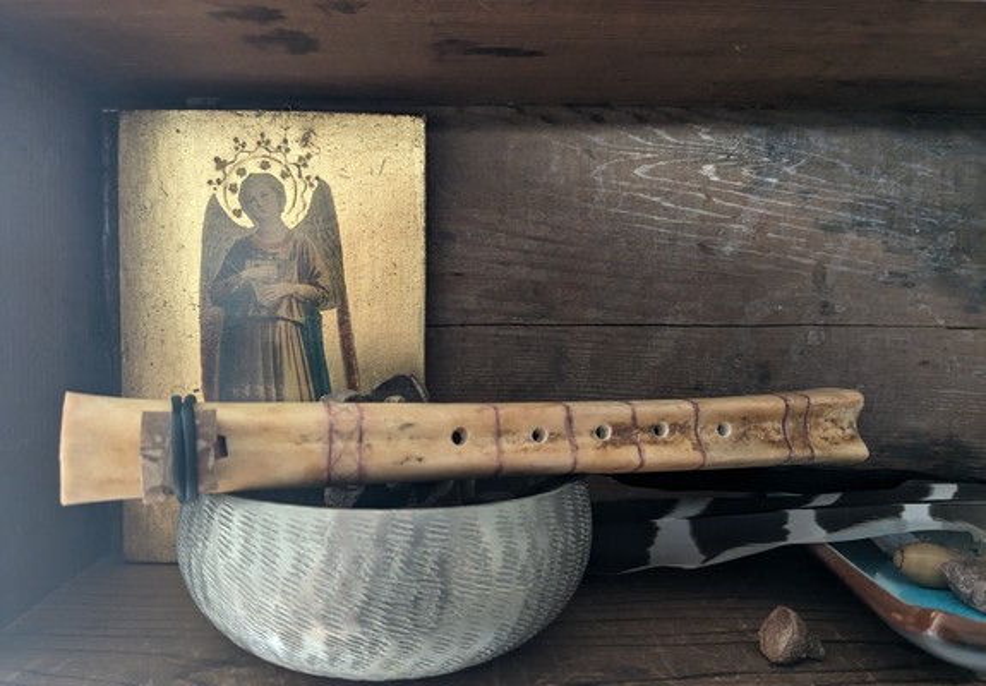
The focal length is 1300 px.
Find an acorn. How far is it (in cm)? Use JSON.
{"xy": [925, 563], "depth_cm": 44.4}
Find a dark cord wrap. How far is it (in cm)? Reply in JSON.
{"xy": [184, 450], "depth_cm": 38.6}
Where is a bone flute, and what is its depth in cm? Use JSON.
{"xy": [451, 438], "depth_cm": 40.9}
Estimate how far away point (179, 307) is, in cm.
50.1
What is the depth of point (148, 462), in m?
0.385
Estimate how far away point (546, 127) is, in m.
0.516
